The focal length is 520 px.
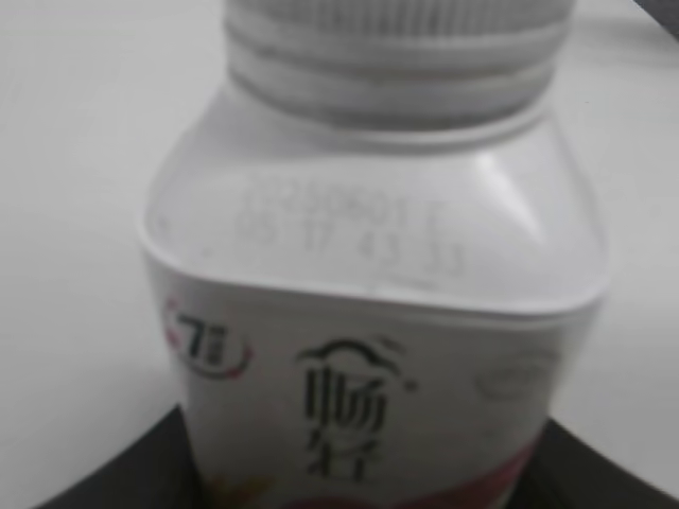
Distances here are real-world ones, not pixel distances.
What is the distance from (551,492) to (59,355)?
128 millimetres

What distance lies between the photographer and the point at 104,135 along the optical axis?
23.4 centimetres

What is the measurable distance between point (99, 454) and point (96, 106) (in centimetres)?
18.6

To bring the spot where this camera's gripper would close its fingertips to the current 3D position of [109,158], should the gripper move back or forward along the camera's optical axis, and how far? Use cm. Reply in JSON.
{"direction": "forward", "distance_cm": 10.0}

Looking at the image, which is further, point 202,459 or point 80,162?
point 80,162

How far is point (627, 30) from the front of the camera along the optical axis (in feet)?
1.387

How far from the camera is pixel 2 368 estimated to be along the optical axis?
14.0 centimetres

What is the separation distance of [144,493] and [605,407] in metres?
0.117

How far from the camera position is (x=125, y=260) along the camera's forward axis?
172 millimetres

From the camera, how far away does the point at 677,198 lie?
0.745 ft

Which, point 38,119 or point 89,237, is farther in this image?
point 38,119

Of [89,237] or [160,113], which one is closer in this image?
[89,237]

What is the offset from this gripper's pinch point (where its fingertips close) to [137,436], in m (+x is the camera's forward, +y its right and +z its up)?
(0.007, -0.051, -0.013)

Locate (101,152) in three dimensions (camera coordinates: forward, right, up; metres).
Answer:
(0.223, -0.101, 0.036)

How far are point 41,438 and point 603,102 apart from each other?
320 millimetres

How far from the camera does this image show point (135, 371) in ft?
0.459

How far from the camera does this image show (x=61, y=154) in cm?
22.0

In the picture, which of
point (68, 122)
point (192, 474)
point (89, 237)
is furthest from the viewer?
point (68, 122)

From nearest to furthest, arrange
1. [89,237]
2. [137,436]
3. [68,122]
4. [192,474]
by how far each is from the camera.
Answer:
[192,474] < [137,436] < [89,237] < [68,122]

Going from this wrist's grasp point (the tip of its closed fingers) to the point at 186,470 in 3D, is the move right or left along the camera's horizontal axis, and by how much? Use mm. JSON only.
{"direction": "left", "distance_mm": 25}

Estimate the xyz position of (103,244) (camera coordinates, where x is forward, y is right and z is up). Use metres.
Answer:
(0.178, -0.080, -0.002)

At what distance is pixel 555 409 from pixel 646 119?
0.744 feet

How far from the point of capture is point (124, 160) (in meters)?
0.220

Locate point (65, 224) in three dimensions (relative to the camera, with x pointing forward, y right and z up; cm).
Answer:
(18.5, -9.7, 0.5)

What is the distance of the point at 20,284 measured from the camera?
16.3 centimetres

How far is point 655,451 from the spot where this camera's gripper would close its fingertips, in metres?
0.076
